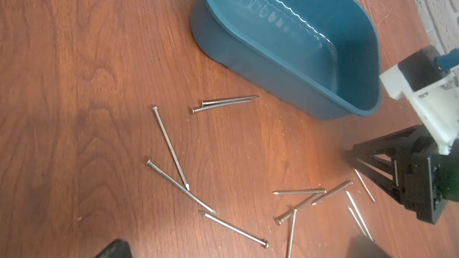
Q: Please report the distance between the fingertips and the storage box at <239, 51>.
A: 162 mm.
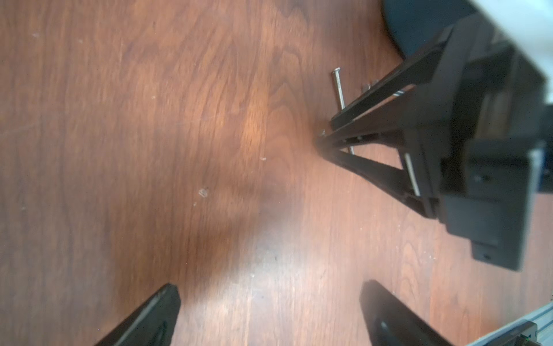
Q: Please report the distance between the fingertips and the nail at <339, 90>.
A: 146 mm.
